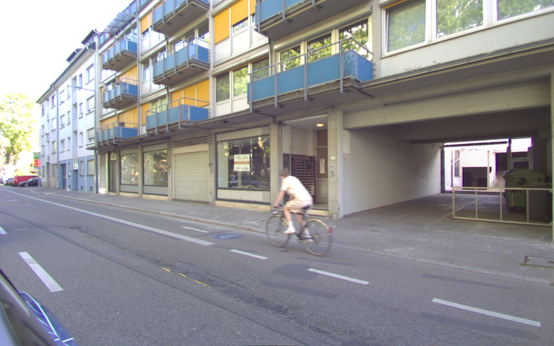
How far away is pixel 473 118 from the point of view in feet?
35.9

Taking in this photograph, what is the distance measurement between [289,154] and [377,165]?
3518 mm

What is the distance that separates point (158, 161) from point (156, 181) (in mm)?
1683

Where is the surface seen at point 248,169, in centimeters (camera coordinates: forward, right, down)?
(1203, -102, -12)

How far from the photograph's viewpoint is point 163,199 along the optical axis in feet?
55.2

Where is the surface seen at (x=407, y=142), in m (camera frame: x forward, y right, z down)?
(14.13, 6.63, -1.41)

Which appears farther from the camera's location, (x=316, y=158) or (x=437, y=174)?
(x=437, y=174)

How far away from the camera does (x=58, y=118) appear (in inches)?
1374

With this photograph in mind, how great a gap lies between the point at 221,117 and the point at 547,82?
9597 mm

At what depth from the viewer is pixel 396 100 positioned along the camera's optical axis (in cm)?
805

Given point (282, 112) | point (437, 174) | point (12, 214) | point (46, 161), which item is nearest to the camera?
point (282, 112)

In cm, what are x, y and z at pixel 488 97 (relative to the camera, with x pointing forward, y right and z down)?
(692, 518, -173)

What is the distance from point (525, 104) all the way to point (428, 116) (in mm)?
1958

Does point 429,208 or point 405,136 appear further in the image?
point 405,136

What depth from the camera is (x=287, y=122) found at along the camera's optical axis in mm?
10844

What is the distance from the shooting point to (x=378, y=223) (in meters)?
8.18

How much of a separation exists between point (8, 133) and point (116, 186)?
83.8 m

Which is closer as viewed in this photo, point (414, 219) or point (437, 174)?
point (414, 219)

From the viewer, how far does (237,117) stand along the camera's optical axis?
1090 centimetres

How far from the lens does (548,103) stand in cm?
635

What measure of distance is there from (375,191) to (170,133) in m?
9.97

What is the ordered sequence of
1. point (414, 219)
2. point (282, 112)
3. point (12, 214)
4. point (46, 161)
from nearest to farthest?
point (414, 219) → point (282, 112) → point (12, 214) → point (46, 161)

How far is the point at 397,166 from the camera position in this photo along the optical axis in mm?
13060
